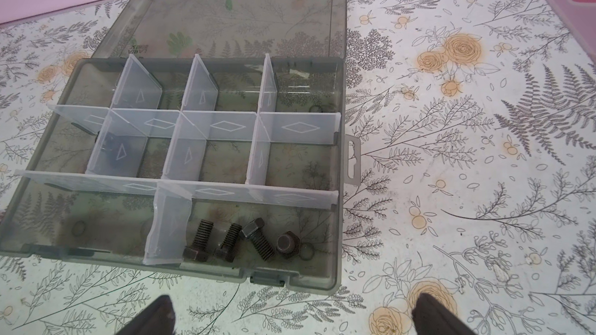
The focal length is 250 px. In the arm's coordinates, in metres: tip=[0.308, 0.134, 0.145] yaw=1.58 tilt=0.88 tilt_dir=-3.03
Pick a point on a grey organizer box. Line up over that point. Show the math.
Grey organizer box: pixel (175, 142)
Going straight down, the gripper lands at: (311, 295)
Error right in the image: about -0.113 m
Error up in the image: about 0.117 m
Image right, in the arm's axes = (cos(yaw), sin(yaw)) = (cos(1.58), sin(1.58)) = (-0.009, 1.000)
Image up, in the arm's axes = (-sin(yaw), cos(yaw)) = (-1.000, -0.009)
Move = error right * image right + error up * image up = -0.113 * (-0.009, 1.000) + 0.117 * (-1.000, -0.009) = (-0.116, -0.114) m
Target = tip + move = (0.308, 0.134) + (-0.116, -0.114) = (0.192, 0.020) m
Distance to move = sqrt((-0.116)^2 + (-0.114)^2) = 0.163 m
Lined up already (within 0.02 m)? 0.163 >= 0.02, so no
